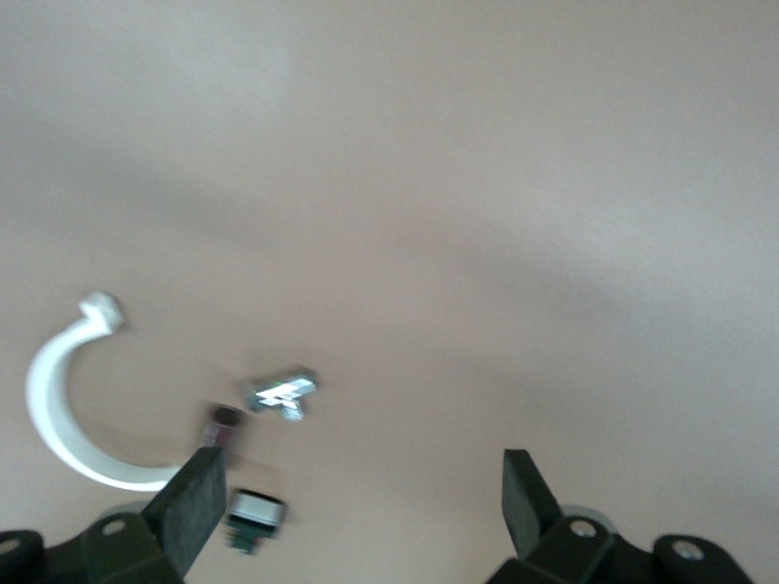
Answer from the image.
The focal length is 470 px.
Am I, at my fingertips, closer than 0.8 metres to the white hook seen at column 61, row 408? Yes
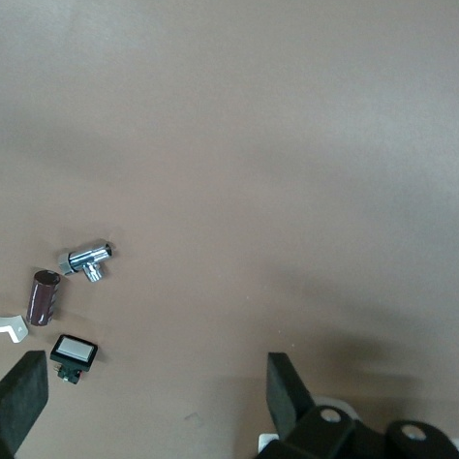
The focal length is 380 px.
Am I, at my fingertips, closer than 0.6 metres to the black switch? Yes
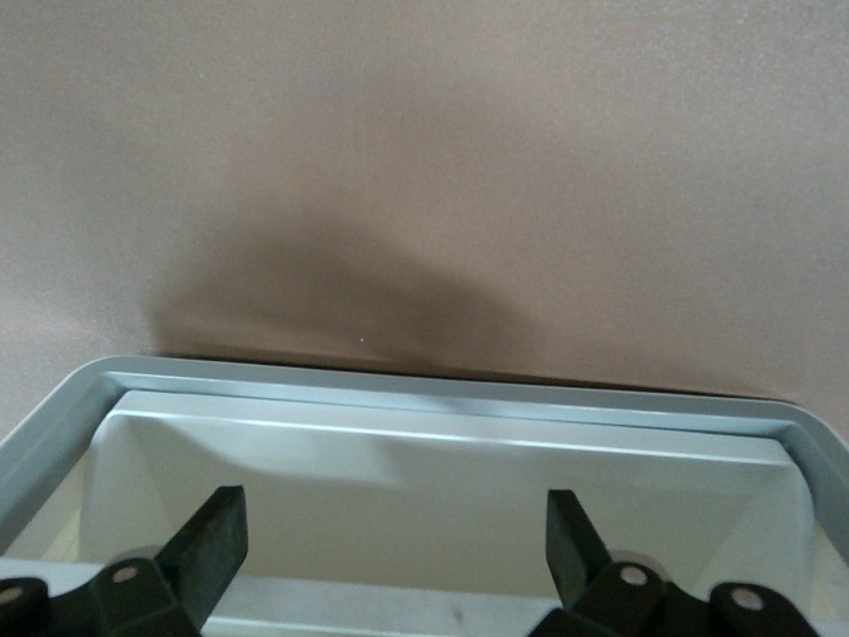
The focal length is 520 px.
Am I, at my fingertips, closer than 0.015 metres to the drawer seen at column 438, row 451? No
